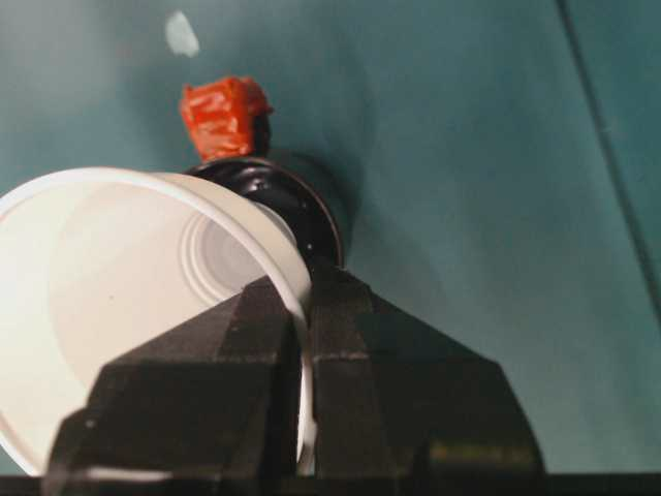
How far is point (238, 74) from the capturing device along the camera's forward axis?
27.2cm

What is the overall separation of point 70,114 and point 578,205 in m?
0.22

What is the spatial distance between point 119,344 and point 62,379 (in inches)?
0.61

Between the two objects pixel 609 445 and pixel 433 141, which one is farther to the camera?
pixel 609 445

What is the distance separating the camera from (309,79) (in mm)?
271

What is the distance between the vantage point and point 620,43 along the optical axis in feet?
0.85

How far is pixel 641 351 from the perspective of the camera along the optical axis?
0.29m

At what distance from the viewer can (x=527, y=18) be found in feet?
0.85

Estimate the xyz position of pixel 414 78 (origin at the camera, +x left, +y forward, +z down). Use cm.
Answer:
(-2.9, 26.7, -8.3)

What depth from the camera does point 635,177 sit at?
0.885ft

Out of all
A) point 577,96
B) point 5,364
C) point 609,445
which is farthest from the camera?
point 609,445

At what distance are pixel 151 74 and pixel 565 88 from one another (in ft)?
0.57

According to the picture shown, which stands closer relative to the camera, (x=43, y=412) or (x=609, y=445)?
(x=43, y=412)

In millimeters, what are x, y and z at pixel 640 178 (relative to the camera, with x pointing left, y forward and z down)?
(-125, 270, -42)

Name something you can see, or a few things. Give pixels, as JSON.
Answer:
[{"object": "paper cup", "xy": [125, 311]}]

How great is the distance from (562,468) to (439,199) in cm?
14.3

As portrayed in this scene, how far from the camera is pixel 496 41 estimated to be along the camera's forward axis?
26.2 centimetres

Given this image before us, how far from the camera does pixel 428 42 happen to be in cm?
26.4
